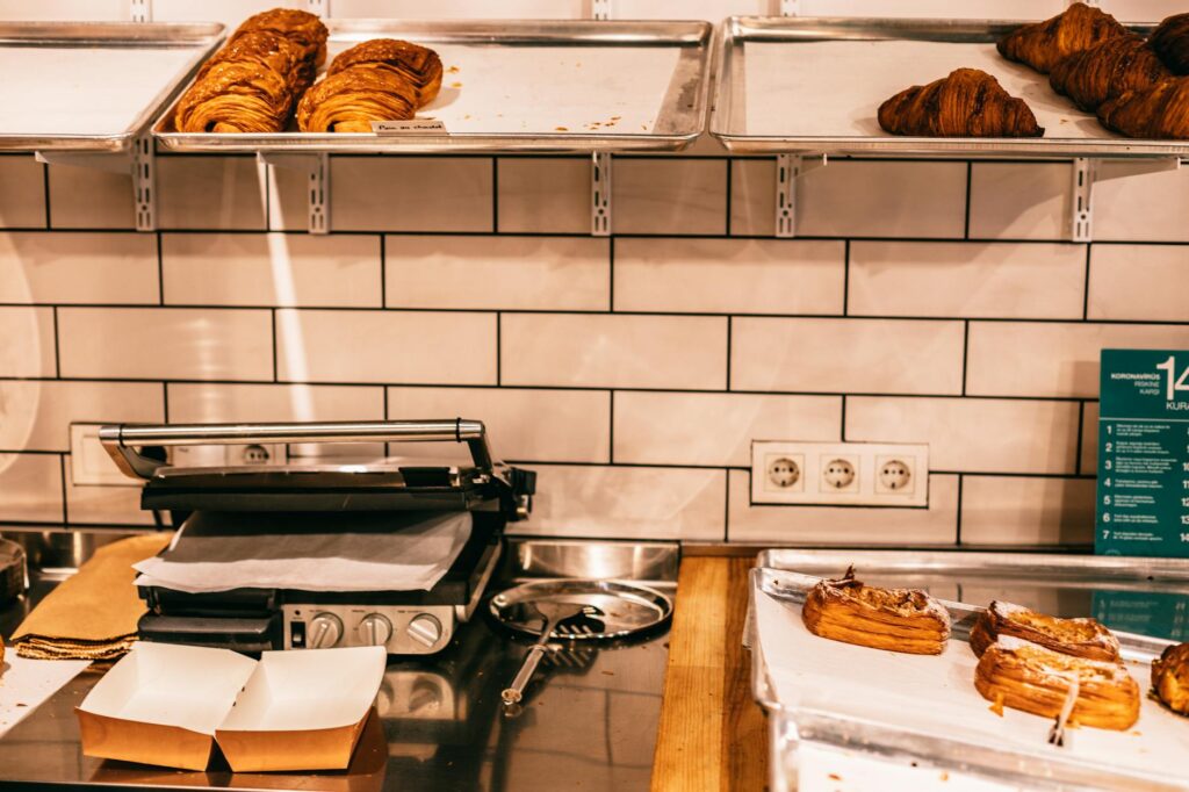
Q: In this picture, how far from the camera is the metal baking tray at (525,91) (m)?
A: About 1.69 meters
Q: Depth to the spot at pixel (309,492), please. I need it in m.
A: About 1.65 meters
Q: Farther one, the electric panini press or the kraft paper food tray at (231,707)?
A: The electric panini press
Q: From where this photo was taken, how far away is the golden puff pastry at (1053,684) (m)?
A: About 1.37 meters
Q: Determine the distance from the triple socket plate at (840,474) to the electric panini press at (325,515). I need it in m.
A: About 0.59 meters
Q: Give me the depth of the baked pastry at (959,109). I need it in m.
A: About 1.52 meters
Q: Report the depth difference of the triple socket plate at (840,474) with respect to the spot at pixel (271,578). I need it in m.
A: About 0.28 meters
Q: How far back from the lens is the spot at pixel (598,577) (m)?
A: About 1.90 meters
